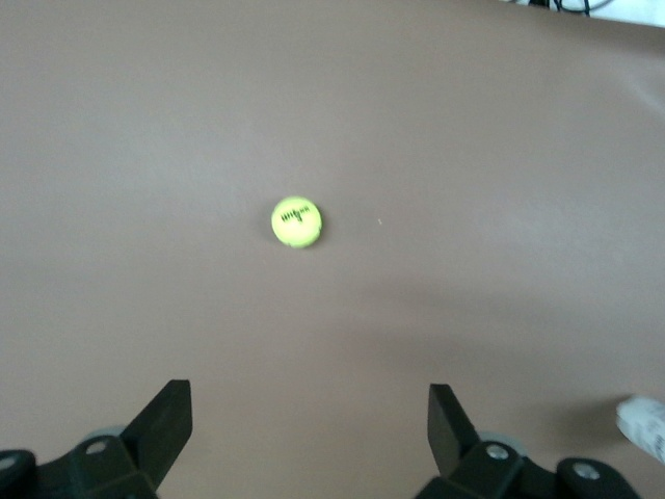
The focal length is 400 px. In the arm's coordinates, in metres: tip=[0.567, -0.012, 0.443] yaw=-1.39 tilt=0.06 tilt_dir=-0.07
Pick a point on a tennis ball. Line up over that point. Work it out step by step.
Tennis ball: pixel (296, 217)
Going straight down, the gripper lands at: (325, 287)
Offset right in the picture ≈ -0.035 m
Offset up in the picture ≈ 0.101 m
Picture right, in the arm's axes = (cos(yaw), sin(yaw)) = (cos(-1.39), sin(-1.39)) = (0.180, -0.984)
Picture up, in the arm's axes = (-sin(yaw), cos(yaw)) = (0.984, 0.180)
Move = offset right * picture right + offset up * picture up = -0.035 * (0.180, -0.984) + 0.101 * (0.984, 0.180) = (0.093, 0.053) m
New position = tip + move = (0.567, -0.012) + (0.093, 0.053) = (0.660, 0.041) m
Distance to move = sqrt(0.093^2 + 0.053^2) = 0.107 m
Lined up to begin with (within 0.02 m)? 0.107 >= 0.02, so no
